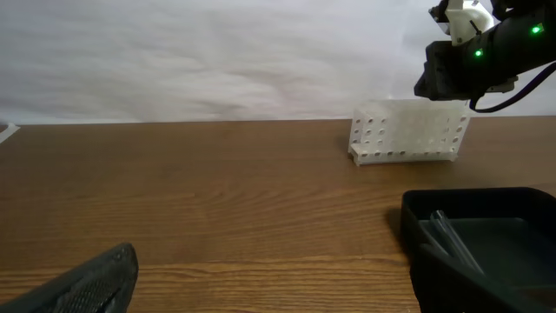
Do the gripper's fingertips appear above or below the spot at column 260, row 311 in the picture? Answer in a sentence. In the picture, the gripper's fingertips are above the spot at column 260, row 311.
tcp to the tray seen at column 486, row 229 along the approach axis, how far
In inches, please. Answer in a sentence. To be level with the tray seen at column 486, row 229, the gripper must still advance 8.3 in.
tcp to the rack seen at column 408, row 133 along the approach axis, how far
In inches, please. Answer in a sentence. To be level with the rack seen at column 408, row 133, the gripper must still advance 14.2 in.
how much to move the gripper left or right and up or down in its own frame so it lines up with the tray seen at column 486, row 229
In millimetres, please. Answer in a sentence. In gripper coordinates, pointing the fingers straight at the tray seen at column 486, row 229 calls for a shift of 250 mm right and 158 mm down.
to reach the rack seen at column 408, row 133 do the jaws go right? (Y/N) Y
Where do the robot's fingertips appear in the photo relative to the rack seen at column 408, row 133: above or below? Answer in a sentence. In the photo, the robot's fingertips are below the rack seen at column 408, row 133.
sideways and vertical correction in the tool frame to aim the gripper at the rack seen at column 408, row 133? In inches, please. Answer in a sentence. The sideways and vertical offset from the gripper's axis to the rack seen at column 408, row 133 is 7.7 in right and 3.6 in down.
